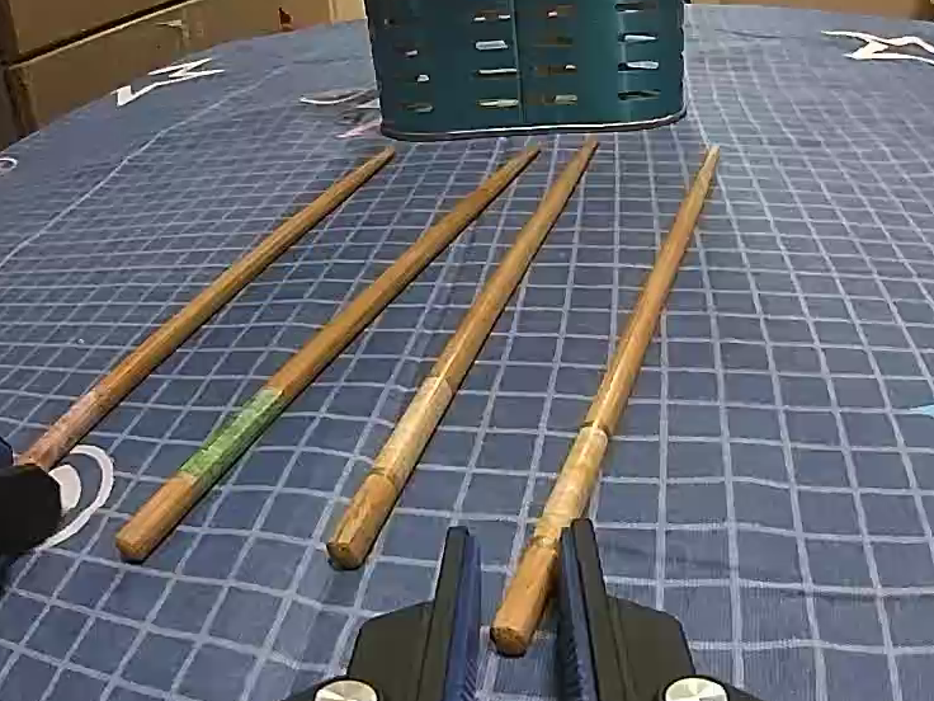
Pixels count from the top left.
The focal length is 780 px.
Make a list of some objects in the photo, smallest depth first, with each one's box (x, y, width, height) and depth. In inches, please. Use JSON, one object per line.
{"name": "wooden chopstick", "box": [490, 146, 228, 509], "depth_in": 4.8}
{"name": "wooden chopstick", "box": [327, 140, 271, 429], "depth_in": 5.4}
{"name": "wooden chopstick", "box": [117, 147, 421, 414], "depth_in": 6.5}
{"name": "wooden chopstick", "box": [20, 146, 376, 324], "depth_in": 7.7}

